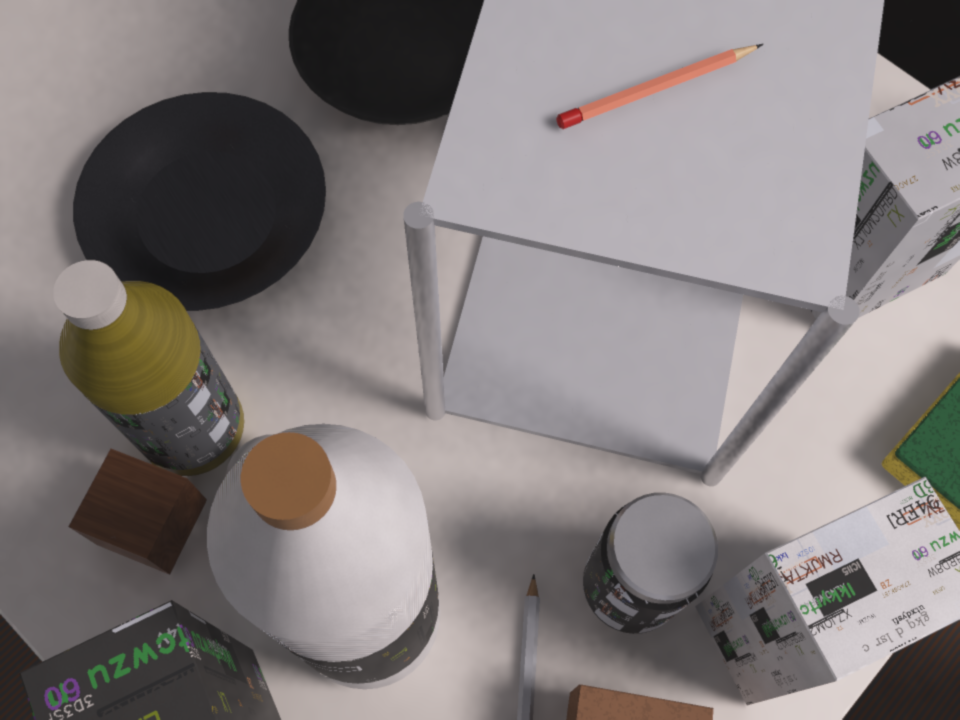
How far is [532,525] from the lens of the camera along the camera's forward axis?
66.1cm

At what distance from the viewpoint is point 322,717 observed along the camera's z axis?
2.025 feet

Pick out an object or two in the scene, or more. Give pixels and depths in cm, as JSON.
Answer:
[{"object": "box", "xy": [839, 596], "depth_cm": 48.4}]

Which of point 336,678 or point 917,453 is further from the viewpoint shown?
point 917,453

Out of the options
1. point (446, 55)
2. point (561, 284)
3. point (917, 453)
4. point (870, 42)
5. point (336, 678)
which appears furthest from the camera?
point (446, 55)

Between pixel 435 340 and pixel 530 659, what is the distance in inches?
7.99

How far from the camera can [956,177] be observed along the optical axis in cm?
57.5

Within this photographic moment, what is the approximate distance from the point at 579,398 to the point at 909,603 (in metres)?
0.257

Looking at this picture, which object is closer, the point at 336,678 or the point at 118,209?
the point at 336,678

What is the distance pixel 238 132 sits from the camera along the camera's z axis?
0.752 meters

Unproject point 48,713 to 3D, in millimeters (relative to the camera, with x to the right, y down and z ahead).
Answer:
(-179, 147, 439)

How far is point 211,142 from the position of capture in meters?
0.754

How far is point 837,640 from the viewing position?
0.477 meters

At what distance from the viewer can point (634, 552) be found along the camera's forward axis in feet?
1.759

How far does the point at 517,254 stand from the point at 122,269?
265mm

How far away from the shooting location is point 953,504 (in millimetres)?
643

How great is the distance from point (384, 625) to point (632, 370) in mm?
313

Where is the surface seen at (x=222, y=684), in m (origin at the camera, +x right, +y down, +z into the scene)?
(-0.118, 0.149, 0.484)
